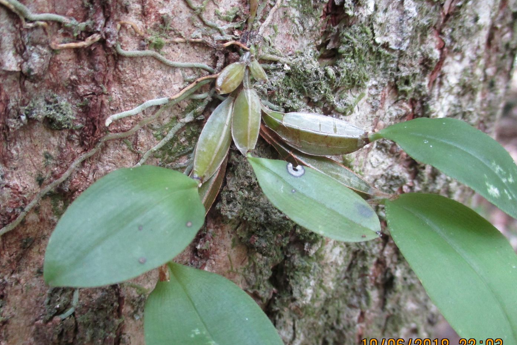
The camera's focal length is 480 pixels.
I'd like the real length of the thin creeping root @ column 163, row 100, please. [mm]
46 mm.
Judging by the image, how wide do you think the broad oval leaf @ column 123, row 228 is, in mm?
31 mm.
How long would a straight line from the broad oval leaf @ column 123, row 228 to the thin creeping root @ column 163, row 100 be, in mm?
56 mm.
